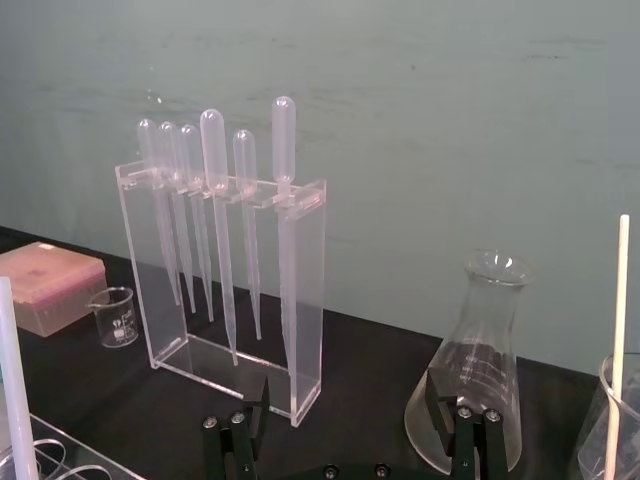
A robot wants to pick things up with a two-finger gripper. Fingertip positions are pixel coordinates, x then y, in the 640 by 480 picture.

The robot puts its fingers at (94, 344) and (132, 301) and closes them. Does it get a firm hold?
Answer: Yes

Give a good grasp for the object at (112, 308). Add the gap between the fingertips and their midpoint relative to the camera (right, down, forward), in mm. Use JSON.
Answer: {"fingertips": [[83, 330], [148, 312]], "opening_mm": 61, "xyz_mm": [-210, 76, 397]}

